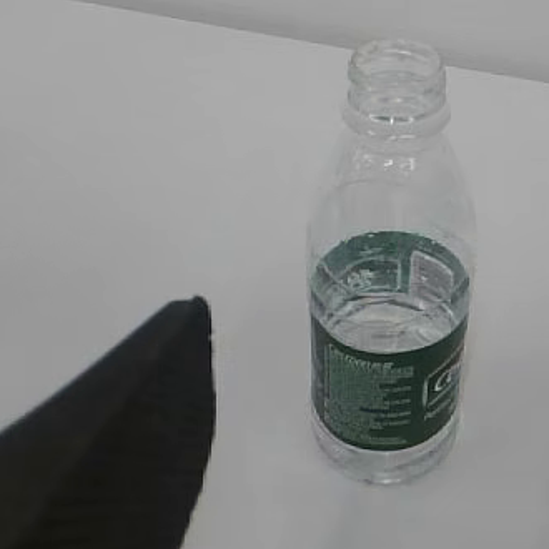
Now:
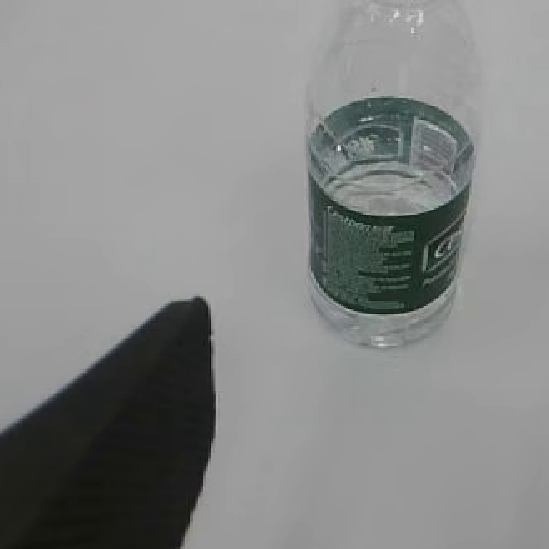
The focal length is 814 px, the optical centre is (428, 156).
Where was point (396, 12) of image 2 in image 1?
[390, 161]
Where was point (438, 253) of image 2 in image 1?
[438, 387]
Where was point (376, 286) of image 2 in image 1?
[378, 423]
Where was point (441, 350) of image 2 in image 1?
[445, 484]
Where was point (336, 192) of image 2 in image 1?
[335, 328]
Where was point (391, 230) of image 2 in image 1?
[391, 366]
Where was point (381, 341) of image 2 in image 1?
[385, 478]
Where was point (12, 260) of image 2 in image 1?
[18, 403]
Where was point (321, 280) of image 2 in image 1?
[324, 416]
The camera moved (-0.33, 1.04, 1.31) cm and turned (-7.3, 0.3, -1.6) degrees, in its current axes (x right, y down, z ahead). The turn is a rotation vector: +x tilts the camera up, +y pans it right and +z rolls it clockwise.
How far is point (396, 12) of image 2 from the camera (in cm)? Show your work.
Match in image 1: (390, 161)
Lens distortion: small
Corrected for the turn = (390, 161) rotated by (7.3, -0.3, 1.6) degrees = (387, 56)
Shift in y = 56 - 12 = 44 px
Pixels from centre = 56 - 156 = -100 px
Depth = (focal length × move down - pixels from centre × move ahead) / shift = (814 × 1.04 - (-100) × 1.31) / 44 = (846.56 - (-131)) / 44 = 977.56 / 44 = 22.2 cm
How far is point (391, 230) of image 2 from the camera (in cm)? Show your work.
Match in image 1: (391, 366)
Lens distortion: small
Corrected for the turn = (391, 366) rotated by (7.3, -0.3, 1.6) degrees = (383, 257)
Shift in y = 257 - 230 = 27 px
Pixels from centre = 257 - 156 = 101 px
Depth = (focal length × move down - pixels from centre × move ahead) / shift = (814 × 1.04 - 101 × 1.31) / 27 = (846.56 - 132.31) / 27 = 714.25 / 27 = 26.5 cm
